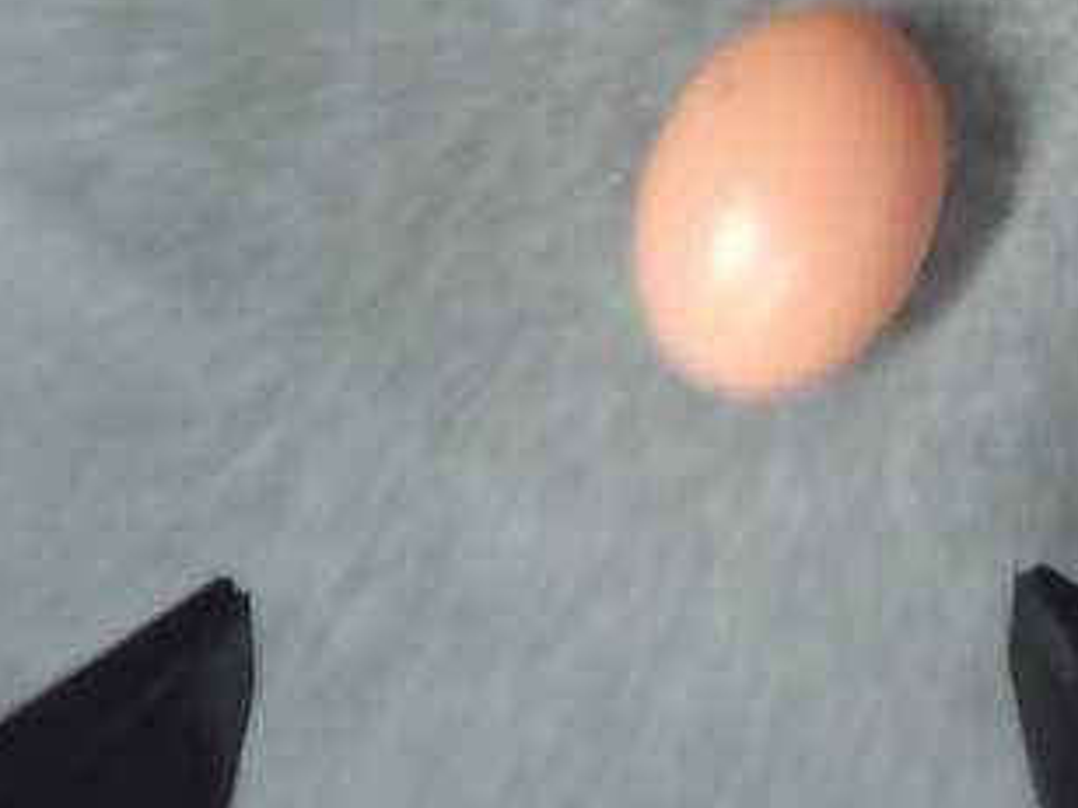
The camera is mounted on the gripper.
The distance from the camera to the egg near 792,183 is 219 millimeters.
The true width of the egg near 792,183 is 42 millimeters.
